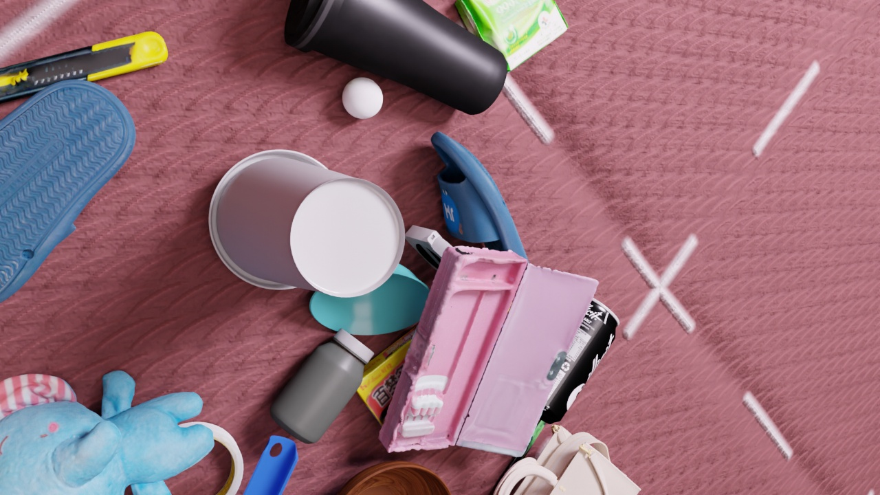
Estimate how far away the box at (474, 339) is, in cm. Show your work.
Edge pixels: (509, 252), (437, 449)
Physical span across the line of sight ~ 22.0 cm
Span in pixels = sqrt((509 - 437)**2 + (449 - 252)**2) = 210 px
Focal length ~ 630 px
Depth = focal length * physical span / span in pixels = 630 * 22.0 / 210 = 66.0 cm
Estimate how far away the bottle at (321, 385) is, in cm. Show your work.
Edge pixels: (358, 340), (287, 433)
Physical span across the line of sight ~ 11.7 cm
Span in pixels = sqrt((358 - 287)**2 + (433 - 340)**2) = 117 px
Depth = focal length * physical span / span in pixels = 630 * 11.7 / 117 = 63.0 cm
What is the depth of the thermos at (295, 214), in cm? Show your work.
Edge pixels: (209, 223), (403, 223)
Physical span across the line of sight ~ 16.1 cm
Span in pixels = 403 - 209 = 194 px
Depth = focal length * physical span / span in pixels = 630 * 16.1 / 194 = 52.3 cm
